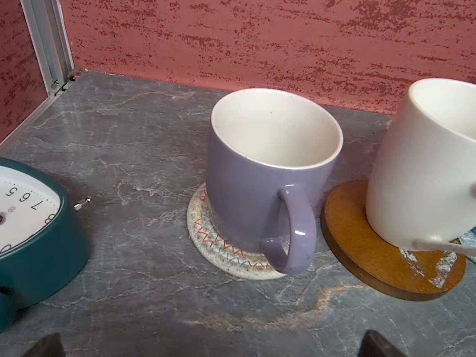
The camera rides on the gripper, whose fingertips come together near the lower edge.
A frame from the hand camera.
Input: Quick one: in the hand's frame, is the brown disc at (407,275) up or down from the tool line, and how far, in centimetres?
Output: 7.1 down
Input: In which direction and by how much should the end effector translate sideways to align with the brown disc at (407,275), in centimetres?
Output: 14.5 to the right
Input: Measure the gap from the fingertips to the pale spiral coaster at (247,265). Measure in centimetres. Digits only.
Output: 12.9
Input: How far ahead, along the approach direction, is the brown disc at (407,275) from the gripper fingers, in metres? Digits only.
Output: 0.103
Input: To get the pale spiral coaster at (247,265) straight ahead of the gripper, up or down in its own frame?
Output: down
